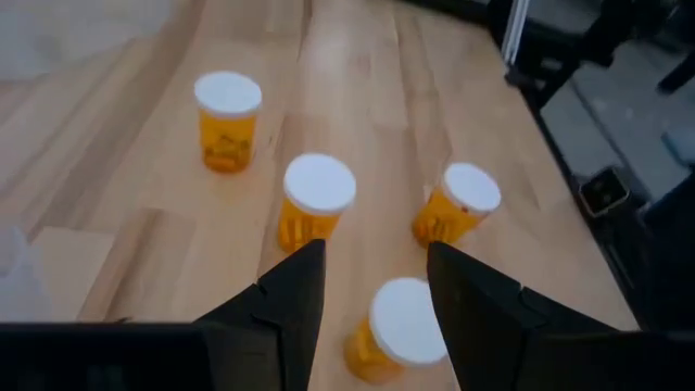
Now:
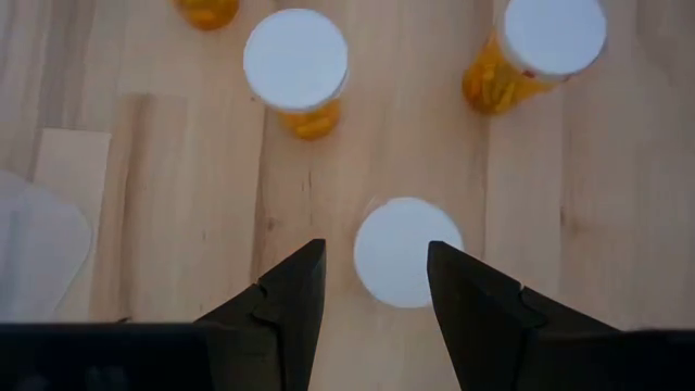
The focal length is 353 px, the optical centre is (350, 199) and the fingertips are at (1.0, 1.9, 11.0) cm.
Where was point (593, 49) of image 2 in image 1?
[496, 200]
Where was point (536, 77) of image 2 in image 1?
[469, 212]
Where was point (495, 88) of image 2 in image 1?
[437, 229]
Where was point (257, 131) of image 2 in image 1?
[258, 245]
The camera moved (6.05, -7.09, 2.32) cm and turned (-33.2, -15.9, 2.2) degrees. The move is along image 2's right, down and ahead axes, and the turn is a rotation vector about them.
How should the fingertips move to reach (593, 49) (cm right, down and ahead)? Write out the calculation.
In image 1: (496, 200)
Lens distortion: small
With the camera's turn undone = (496, 200) rotated by (33.2, 15.9, -2.2) degrees = (680, -70)
Parallax in y = -70 - 49 = -119 px
Pixels from centre = -70 - 199 = -269 px
Depth = (focal length · move down - pixels from centre · move ahead) / parallax = (353 · (-7.09) - (-269) · 2.32) / (-119) = (-2502.77 - (-624.08)) / (-119) = -1878.69 / (-119) = 15.8 cm
Right of the camera ≈ 11.1 cm
Down from the camera ≈ -6.8 cm
Offset = (right, down, depth) - fingertips = (11.1, -6.8, 15.8) - (1.0, 1.9, 11.0) = (10.1, -8.7, 4.8) cm
Is that point where the fingertips would close? no
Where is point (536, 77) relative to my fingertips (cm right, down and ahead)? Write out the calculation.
In image 1: (469, 212)
Lens distortion: small
With the camera's turn undone = (469, 212) rotated by (33.2, 15.9, -2.2) degrees = (629, -43)
Parallax in y = -43 - 77 = -120 px
Pixels from centre = -43 - 199 = -242 px
Depth = (focal length · move down - pixels from centre · move ahead) / parallax = (353 · (-7.09) - (-242) · 2.32) / (-120) = (-2502.77 - (-561.44)) / (-120) = -1941.33 / (-120) = 16.2 cm
Right of the camera ≈ 8.7 cm
Down from the camera ≈ -5.6 cm
Offset = (right, down, depth) - fingertips = (8.7, -5.6, 16.2) - (1.0, 1.9, 11.0) = (7.7, -7.5, 5.2) cm
Is that point where the fingertips would close? no
